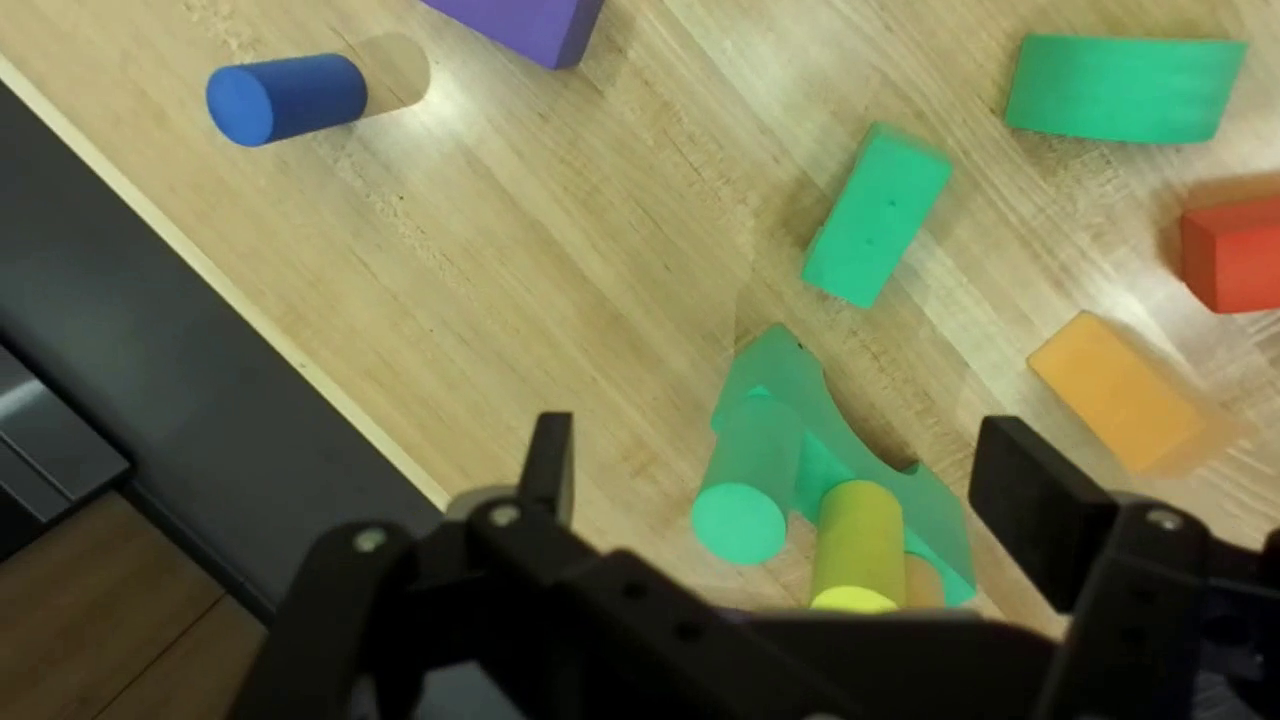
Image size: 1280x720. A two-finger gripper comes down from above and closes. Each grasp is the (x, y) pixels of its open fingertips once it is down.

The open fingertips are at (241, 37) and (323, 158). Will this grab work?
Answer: Yes

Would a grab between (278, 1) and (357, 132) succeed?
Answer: No

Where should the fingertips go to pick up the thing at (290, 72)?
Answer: [[261, 38], [303, 156]]

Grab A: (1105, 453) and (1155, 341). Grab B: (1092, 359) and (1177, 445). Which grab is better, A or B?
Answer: A

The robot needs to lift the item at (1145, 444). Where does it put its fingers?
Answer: [[1082, 443], [1193, 358]]

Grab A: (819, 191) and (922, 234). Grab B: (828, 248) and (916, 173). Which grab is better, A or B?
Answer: A

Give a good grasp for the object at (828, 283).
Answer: [[817, 183], [929, 234]]

